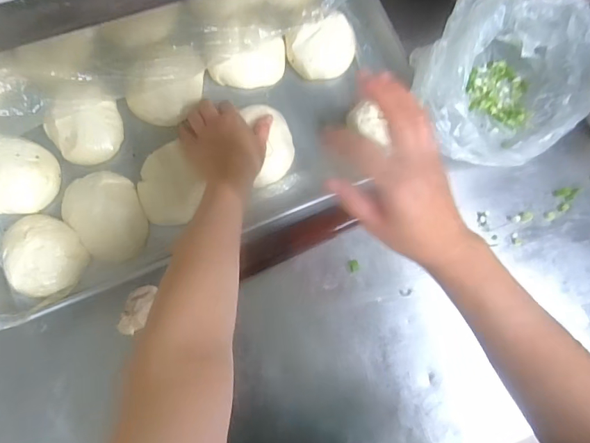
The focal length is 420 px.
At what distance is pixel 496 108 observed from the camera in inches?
25.92

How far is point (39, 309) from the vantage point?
445mm

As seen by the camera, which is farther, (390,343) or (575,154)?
(575,154)

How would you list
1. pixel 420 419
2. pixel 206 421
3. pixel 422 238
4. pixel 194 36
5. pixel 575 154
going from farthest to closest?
1. pixel 575 154
2. pixel 194 36
3. pixel 420 419
4. pixel 422 238
5. pixel 206 421

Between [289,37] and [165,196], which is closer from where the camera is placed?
[165,196]

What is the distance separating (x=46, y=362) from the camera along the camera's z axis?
0.470m

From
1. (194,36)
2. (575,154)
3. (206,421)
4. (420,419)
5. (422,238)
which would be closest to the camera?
(206,421)

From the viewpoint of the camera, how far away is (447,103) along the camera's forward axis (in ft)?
1.784

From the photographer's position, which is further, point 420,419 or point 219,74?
point 219,74

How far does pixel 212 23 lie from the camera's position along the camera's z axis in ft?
1.956

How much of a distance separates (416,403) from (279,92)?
0.454 m

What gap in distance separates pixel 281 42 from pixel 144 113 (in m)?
0.209

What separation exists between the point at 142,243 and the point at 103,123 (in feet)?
0.521

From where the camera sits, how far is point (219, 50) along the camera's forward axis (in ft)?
1.907

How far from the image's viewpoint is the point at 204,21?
1.950 ft

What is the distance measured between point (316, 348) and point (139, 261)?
0.252 meters

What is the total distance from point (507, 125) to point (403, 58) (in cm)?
18.8

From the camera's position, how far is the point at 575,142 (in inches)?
27.12

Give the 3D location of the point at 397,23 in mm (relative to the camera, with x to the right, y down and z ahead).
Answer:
(165, -317, 740)

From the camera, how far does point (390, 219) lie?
35.8 centimetres

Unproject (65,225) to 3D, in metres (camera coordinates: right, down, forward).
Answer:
(-0.277, 0.006, 0.494)

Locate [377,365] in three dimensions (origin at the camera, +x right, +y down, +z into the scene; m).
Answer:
(0.106, 0.187, 0.536)

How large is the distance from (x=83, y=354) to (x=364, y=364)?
35.4cm
